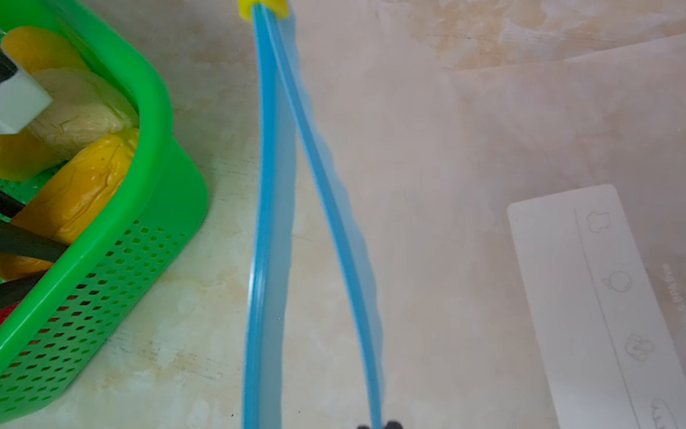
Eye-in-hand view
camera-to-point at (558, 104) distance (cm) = 25
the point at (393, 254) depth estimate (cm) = 25
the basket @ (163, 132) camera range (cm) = 22
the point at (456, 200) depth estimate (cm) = 25
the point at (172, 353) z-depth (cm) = 28
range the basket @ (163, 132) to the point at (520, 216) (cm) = 21
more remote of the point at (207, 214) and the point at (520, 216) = point at (207, 214)
